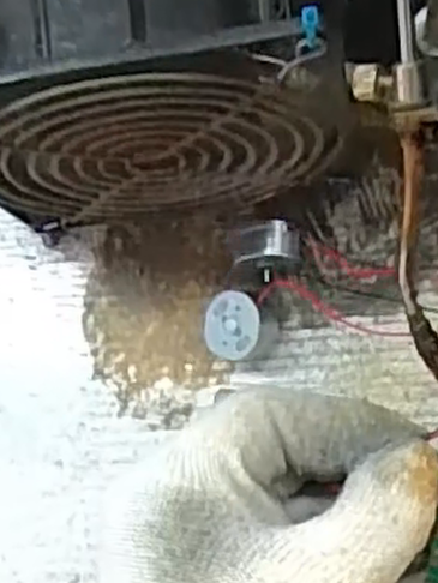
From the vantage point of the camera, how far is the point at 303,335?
332 mm

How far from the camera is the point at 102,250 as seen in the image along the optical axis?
1.150 feet

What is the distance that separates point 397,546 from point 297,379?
0.384 ft

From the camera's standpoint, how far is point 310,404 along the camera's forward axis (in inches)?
9.69

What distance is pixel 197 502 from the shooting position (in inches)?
8.88

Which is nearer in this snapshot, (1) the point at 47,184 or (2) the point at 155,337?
(1) the point at 47,184

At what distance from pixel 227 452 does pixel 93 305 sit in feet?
0.421

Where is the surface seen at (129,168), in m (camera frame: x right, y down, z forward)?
(-0.027, -0.037, 0.292)

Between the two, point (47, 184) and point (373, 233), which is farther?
point (373, 233)

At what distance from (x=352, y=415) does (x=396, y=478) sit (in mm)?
28

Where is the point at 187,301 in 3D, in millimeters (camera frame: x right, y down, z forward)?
(-11, 4, 342)

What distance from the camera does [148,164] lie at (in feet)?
0.957

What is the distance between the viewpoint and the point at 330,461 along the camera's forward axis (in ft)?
0.797

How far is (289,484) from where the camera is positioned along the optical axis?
0.257m

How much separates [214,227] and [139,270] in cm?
3.2

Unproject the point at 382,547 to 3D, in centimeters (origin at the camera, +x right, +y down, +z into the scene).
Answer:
(4.0, 6.2, 21.5)

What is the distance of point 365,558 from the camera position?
21.4 centimetres

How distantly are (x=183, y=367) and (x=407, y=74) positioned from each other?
0.501ft

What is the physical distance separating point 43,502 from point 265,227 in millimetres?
129

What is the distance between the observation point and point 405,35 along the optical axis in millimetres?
217
